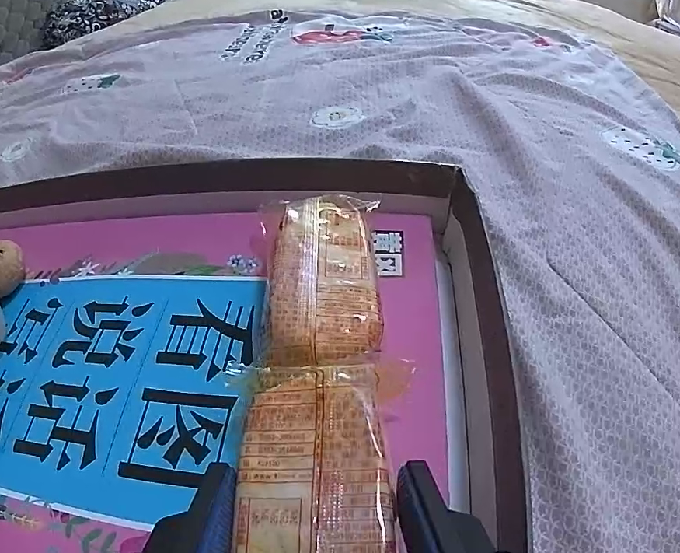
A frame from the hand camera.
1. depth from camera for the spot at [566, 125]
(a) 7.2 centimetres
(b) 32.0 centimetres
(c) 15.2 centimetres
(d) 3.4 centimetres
(b)
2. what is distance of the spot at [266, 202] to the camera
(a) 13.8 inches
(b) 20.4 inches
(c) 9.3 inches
(c)
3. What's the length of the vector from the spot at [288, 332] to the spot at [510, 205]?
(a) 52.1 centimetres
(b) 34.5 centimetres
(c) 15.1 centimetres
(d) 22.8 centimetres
(c)
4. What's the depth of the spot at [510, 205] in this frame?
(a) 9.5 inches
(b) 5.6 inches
(a)
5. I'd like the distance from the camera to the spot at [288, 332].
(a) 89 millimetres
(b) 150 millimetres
(b)
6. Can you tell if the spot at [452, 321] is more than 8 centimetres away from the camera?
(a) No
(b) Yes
(b)
